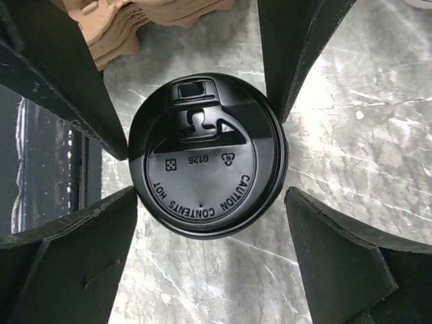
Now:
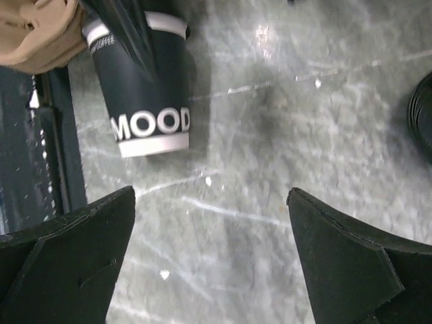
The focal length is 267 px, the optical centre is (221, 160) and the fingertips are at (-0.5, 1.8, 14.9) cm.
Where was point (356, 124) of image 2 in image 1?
[400, 165]
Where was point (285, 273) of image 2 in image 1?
[296, 323]
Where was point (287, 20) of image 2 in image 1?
[332, 44]
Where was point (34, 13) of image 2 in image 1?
[80, 18]
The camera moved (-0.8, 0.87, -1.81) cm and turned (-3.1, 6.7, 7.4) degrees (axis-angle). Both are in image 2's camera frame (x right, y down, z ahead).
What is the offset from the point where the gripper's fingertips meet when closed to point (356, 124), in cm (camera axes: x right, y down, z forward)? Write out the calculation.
Same point in image 1: (400, 165)
Lens distortion: small
Corrected for the turn = (400, 165) rotated by (3.1, -6.7, -7.4) degrees = (357, 131)
Parallax in y = 131 - 124 = 7 px, too small to triangulate
Depth by eye ≈ 25.1 cm
Right of the camera = (x - centre x) * depth / focal length = (356 - 221) * 25.1 / 267 = 12.7 cm
Down from the camera = (y - centre y) * depth / focal length = (124 - 160) * 25.1 / 267 = -3.4 cm
Offset = (right, down, depth) - fingertips = (12.7, -3.4, 25.1) - (-0.5, 1.8, 14.9) = (13.2, -5.2, 10.2) cm
Would closing now pinch that exact spot? no
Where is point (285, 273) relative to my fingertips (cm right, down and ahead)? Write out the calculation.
Same point in image 1: (296, 323)
Lens distortion: small
Corrected for the turn = (296, 323) rotated by (3.1, -6.7, -7.4) degrees = (280, 291)
Parallax in y = 291 - 273 = 18 px
Pixels from centre = 291 - 160 = 131 px
Depth = (focal length * move down - pixels from centre * move ahead) / parallax = (267 * 0.87 - 131 * (-1.81)) / 18 = (232.29 - (-237.11)) / 18 = 469.4 / 18 = 26.1 cm
Right of the camera ≈ 6.4 cm
Down from the camera ≈ 11.1 cm
Offset = (right, down, depth) - fingertips = (6.4, 11.1, 26.1) - (-0.5, 1.8, 14.9) = (6.9, 9.3, 11.2) cm
Would closing now pinch that exact spot? no
